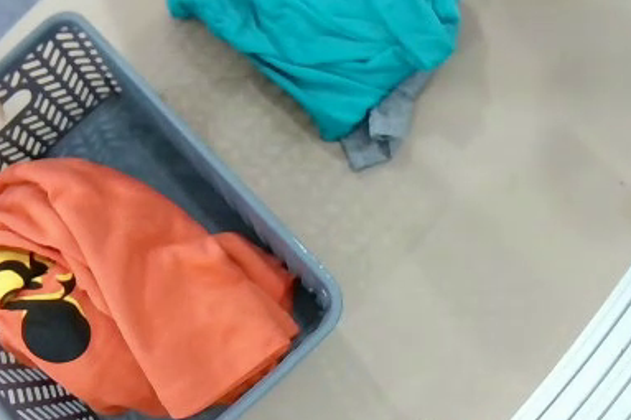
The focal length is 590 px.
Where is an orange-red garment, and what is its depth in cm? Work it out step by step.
Pixel: (127, 289)
Endpoints: (70, 392), (176, 204)
Size in the image = √((176 - 70)² + (392 - 204)²) = 216 px
Physical size ≈ 15.8 cm
Depth = focal length · physical size / size in the image = 590 · 15.8 / 216 = 43.2 cm
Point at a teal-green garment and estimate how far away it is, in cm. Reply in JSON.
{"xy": [348, 14], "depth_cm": 44.9}
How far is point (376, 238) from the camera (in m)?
0.48
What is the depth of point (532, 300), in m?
0.45
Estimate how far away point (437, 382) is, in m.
0.45
